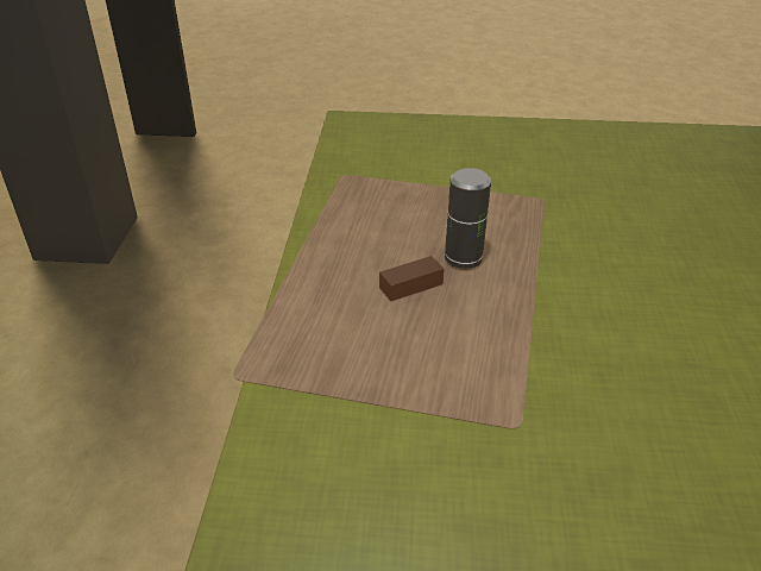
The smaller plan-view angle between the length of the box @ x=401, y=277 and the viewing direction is 62 degrees.
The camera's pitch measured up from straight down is 52 degrees.
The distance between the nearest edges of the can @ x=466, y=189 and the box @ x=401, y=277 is 2.9 cm.
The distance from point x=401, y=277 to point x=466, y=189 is 14.1 cm.
